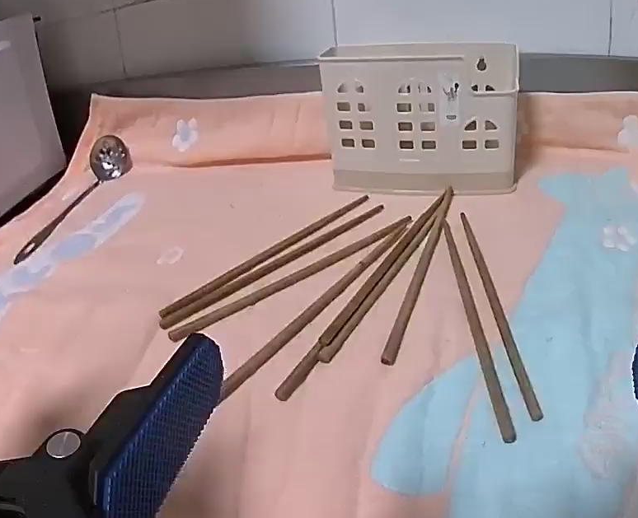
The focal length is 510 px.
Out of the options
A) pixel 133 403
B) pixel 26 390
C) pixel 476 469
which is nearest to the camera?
pixel 133 403

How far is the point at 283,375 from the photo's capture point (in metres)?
0.33

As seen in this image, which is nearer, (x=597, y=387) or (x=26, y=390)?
(x=597, y=387)

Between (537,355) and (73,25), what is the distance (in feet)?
2.49

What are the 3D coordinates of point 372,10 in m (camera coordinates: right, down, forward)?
(0.055, -0.289, 0.541)

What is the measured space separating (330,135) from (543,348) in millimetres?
310

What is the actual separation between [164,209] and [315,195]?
6.86 inches

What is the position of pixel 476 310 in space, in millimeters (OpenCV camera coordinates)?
(109, 38, 345)

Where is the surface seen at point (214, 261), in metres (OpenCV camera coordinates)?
(-0.094, 0.004, 0.453)

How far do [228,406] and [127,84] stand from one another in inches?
21.06

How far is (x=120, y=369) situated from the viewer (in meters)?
0.35

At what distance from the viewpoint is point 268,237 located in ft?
1.55

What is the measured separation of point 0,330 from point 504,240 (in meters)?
0.47

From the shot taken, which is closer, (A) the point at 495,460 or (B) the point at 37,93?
(A) the point at 495,460

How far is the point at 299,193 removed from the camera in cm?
54.1

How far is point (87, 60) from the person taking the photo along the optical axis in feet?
2.26

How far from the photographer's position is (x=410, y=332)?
1.122 ft

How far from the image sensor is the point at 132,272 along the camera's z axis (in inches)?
17.96

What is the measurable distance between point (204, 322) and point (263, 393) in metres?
0.09

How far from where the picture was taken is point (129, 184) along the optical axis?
0.64 m

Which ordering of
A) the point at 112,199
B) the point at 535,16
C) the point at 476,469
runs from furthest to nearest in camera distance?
1. the point at 112,199
2. the point at 535,16
3. the point at 476,469

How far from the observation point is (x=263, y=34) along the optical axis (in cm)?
59.5

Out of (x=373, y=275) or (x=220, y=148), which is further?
(x=220, y=148)
